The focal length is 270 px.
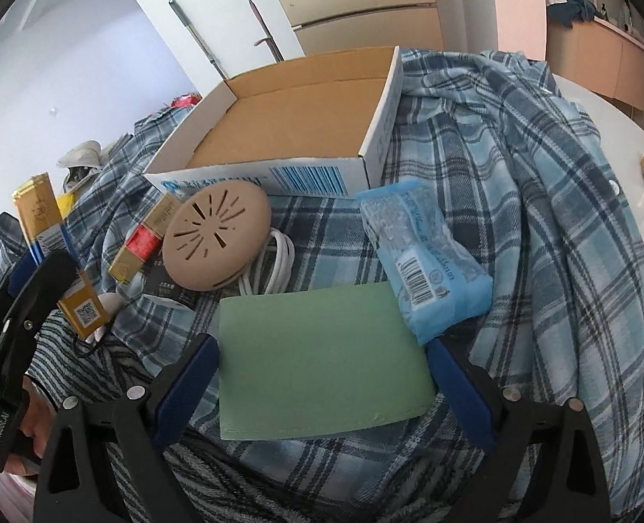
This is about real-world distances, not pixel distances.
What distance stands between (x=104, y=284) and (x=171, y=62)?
355.4 cm

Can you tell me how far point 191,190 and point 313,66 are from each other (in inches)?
7.75

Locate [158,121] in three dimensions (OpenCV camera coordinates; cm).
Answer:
(-29.6, -25.4, 37.2)

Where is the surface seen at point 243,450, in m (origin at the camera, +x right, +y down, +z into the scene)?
(-0.041, 0.098, 0.110)

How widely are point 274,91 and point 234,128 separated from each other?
0.262 ft

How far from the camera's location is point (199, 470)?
0.095 m

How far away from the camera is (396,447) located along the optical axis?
0.321ft

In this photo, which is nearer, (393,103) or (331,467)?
(331,467)

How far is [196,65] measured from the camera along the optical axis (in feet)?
4.084

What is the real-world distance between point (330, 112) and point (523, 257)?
8.30 inches

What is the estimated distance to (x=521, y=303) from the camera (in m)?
0.106

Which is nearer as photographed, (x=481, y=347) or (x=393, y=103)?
(x=481, y=347)

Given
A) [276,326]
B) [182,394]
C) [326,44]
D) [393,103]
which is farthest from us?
[326,44]

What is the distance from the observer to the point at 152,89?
7.064 ft

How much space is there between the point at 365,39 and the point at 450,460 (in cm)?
108.7

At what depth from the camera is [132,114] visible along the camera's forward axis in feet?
6.751

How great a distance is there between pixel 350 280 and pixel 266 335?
5.7 centimetres

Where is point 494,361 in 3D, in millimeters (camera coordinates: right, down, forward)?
(82, 48, 101)

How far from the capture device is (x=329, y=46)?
0.756 meters

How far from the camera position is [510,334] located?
0.339 ft

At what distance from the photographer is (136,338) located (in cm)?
16.8

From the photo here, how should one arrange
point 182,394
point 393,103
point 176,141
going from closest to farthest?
point 182,394 → point 393,103 → point 176,141
